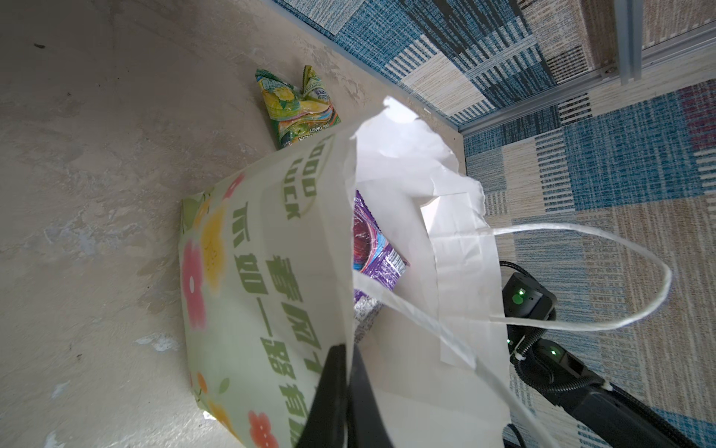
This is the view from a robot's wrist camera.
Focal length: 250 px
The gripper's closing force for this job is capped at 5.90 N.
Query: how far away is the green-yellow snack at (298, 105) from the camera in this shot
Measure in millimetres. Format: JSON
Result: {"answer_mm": 356}
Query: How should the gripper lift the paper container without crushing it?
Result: Hook or pinch it by one of its white handles and lift gently, keeping it upright.
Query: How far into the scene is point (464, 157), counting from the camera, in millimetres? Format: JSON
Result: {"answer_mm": 853}
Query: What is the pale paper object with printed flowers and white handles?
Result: Bag
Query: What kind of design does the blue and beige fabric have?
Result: It has a patchwork of blocks with stripes and worn-looking lines.
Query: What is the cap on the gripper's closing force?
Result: The closing force is capped at 5.90 N.
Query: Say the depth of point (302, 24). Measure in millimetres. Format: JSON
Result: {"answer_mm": 449}
